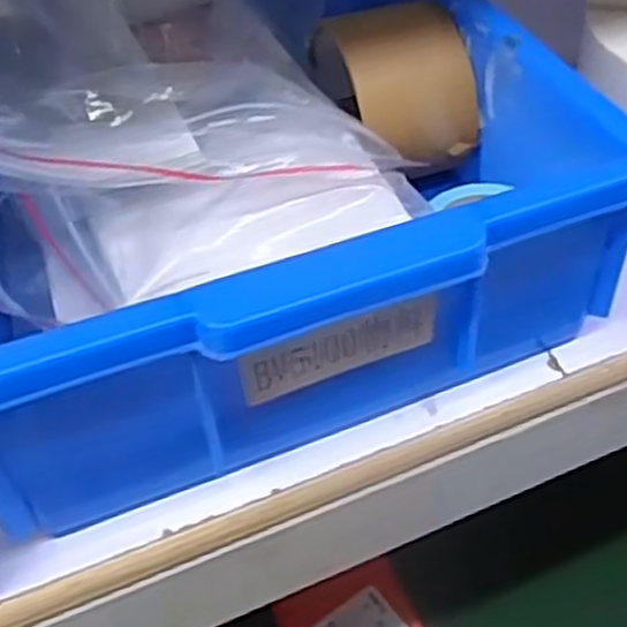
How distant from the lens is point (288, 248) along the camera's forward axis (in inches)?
11.86

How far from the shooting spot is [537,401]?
335mm

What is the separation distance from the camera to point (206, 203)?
1.021ft

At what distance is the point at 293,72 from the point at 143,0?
0.091 metres

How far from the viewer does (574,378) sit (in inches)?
13.28

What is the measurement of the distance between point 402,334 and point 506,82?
0.119m

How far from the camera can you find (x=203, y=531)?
311 mm

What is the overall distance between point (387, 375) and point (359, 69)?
0.132m

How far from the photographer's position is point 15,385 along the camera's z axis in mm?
243

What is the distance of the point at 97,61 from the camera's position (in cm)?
38.5

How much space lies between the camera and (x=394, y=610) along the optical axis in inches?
26.22

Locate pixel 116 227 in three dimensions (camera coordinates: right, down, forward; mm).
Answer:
(-71, -33, 326)

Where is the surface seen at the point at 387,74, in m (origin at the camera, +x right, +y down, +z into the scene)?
(0.032, -0.102, 0.357)

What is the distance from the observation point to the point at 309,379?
0.300m

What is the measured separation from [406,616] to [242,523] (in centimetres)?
39.5

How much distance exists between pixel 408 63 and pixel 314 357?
142 mm

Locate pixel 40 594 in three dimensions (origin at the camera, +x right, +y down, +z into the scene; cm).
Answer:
(-8.7, 8.9, 30.6)
